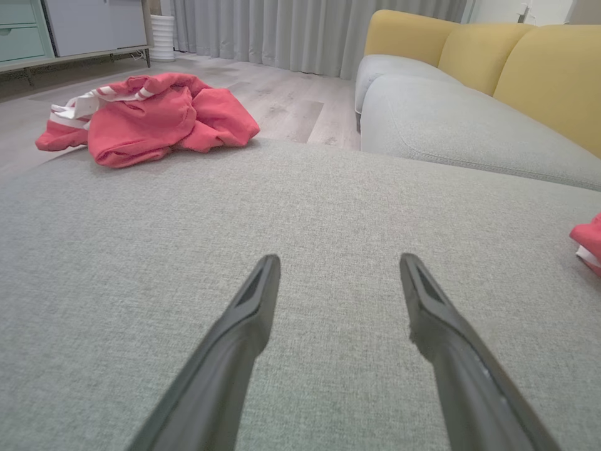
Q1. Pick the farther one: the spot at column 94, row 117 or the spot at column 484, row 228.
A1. Farther: the spot at column 94, row 117

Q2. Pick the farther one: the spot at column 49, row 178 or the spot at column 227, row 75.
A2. Farther: the spot at column 227, row 75

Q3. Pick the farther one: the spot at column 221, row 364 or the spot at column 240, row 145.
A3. Farther: the spot at column 240, row 145

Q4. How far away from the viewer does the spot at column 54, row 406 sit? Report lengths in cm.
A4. Depth: 13.9 cm.

